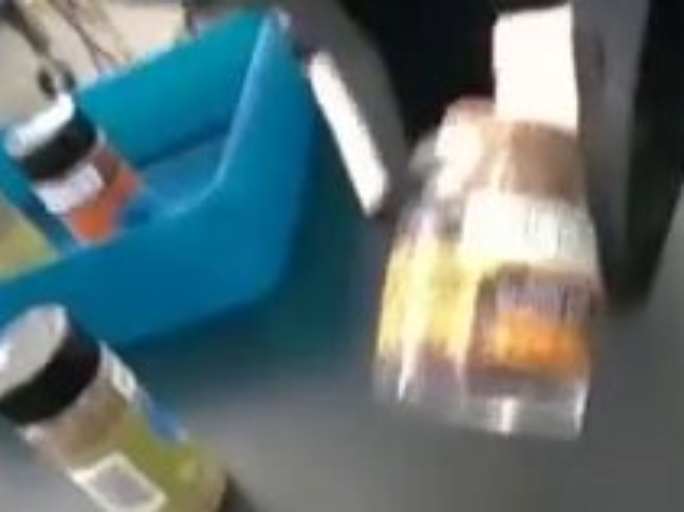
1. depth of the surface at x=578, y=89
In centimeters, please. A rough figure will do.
20 cm
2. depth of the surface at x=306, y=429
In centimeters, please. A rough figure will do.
45 cm
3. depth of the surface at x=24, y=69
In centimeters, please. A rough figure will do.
359 cm
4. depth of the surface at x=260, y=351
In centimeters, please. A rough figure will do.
50 cm
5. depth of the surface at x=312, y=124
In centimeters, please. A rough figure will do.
62 cm
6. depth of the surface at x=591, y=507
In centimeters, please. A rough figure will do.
34 cm
